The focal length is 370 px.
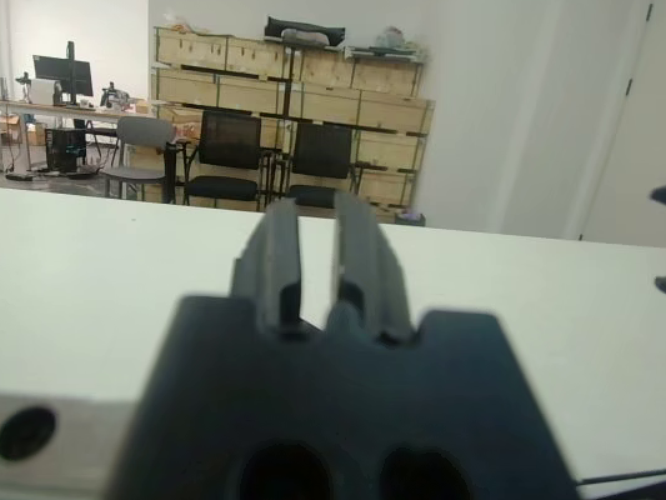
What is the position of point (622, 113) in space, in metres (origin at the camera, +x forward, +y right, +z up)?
(2.548, 1.968, 0.932)

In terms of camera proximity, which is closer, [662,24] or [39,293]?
[39,293]

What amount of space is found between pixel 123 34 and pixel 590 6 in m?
4.013

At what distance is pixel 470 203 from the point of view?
2871mm

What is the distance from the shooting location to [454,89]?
103.86 inches

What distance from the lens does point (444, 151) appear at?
2.764 m

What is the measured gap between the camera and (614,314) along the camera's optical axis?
453 mm

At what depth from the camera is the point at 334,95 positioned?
279.3 centimetres

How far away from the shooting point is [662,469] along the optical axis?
23.1cm

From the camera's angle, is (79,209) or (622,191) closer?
(79,209)

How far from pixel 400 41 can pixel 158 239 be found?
2.948 metres

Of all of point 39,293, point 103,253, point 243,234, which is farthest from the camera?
point 243,234

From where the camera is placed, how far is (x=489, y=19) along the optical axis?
2.513 meters

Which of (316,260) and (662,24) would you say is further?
(662,24)

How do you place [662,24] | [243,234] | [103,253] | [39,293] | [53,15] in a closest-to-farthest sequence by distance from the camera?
1. [39,293]
2. [103,253]
3. [243,234]
4. [662,24]
5. [53,15]

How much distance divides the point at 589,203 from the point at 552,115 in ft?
2.319

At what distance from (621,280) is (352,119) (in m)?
2.517

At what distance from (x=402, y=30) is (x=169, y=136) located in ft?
6.652

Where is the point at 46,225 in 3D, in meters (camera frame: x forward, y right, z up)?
(0.476, -0.386, 0.033)

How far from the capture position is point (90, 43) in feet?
11.520

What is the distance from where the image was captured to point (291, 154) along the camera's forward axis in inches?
111.97

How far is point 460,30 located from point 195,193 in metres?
2.137

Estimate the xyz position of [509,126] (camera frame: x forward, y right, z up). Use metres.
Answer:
(2.713, 1.277, 0.897)
